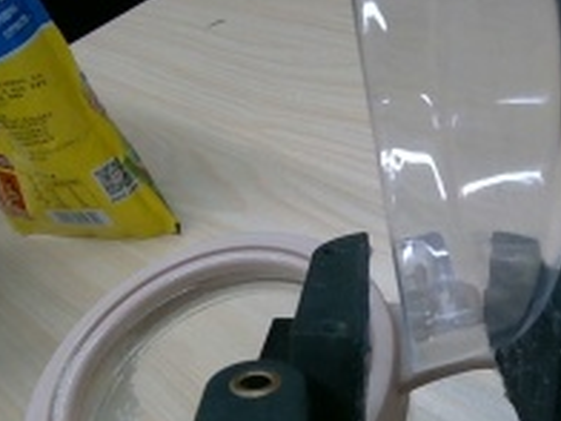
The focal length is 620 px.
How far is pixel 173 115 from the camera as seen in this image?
0.411m

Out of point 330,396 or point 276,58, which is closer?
point 330,396

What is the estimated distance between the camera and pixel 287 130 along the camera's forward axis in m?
0.362

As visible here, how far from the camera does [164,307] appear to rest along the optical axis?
0.519 ft

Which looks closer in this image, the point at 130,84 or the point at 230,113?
the point at 230,113

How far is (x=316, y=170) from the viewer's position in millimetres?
327

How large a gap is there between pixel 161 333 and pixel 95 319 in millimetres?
23

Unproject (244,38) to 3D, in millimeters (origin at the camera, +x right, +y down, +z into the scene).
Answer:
(-24, -124, 469)

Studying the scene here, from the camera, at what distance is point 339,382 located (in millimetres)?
75

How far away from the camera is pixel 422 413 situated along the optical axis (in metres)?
0.207

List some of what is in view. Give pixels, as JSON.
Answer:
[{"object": "clear round lid", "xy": [470, 118]}]

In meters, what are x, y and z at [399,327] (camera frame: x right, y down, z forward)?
(0.021, 0.021, 0.108)

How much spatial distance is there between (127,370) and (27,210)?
21.1 centimetres

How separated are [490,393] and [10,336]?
8.51 inches

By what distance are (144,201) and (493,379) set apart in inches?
7.18

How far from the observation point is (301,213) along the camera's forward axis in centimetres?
30.4

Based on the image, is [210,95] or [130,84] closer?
[210,95]

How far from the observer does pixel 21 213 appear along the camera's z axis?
342 mm
